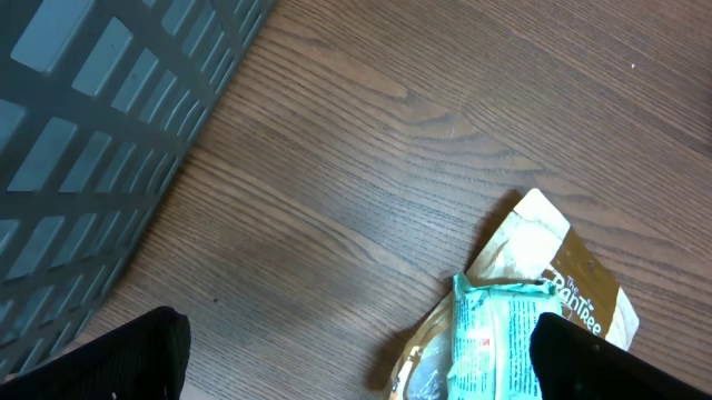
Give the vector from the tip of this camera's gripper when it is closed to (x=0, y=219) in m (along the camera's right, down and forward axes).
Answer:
(-0.119, -0.027, 0.025)

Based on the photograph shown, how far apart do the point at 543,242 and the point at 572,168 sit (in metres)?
0.082

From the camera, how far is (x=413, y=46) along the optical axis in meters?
0.295

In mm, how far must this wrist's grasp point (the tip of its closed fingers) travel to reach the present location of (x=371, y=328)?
203

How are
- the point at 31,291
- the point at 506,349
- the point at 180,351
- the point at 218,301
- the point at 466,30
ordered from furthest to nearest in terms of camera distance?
the point at 466,30 > the point at 218,301 > the point at 506,349 > the point at 31,291 > the point at 180,351

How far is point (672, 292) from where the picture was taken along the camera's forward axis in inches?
12.22

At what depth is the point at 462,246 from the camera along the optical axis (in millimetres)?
294

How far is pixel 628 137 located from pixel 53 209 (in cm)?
39.8

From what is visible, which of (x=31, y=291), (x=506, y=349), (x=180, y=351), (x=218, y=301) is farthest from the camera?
(x=218, y=301)

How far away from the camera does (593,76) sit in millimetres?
308

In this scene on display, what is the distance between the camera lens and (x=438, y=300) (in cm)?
29.2

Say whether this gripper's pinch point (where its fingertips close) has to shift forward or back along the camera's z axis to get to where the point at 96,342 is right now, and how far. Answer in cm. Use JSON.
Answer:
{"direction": "back", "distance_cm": 2.4}

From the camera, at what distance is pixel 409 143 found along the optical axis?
292 millimetres

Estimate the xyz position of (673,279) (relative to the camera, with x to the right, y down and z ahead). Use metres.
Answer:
(0.275, 0.068, 0.311)

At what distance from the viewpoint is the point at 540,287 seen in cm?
25.2

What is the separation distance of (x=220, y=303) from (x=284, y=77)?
7.21 inches

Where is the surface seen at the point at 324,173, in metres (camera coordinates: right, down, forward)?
(-0.026, -0.021, 0.286)

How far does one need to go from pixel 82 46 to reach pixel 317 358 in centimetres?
24.8

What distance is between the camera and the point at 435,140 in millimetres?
294

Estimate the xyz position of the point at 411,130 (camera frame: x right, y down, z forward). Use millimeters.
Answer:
(43, -57, 293)

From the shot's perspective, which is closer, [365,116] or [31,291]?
[31,291]

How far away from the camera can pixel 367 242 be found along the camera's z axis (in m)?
0.288

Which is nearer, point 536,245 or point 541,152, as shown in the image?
point 536,245

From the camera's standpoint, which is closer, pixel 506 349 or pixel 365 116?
pixel 506 349

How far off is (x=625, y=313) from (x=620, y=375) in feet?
0.944

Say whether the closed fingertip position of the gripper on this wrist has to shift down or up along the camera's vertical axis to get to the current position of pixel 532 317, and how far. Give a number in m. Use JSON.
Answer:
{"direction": "down", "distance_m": 0.046}
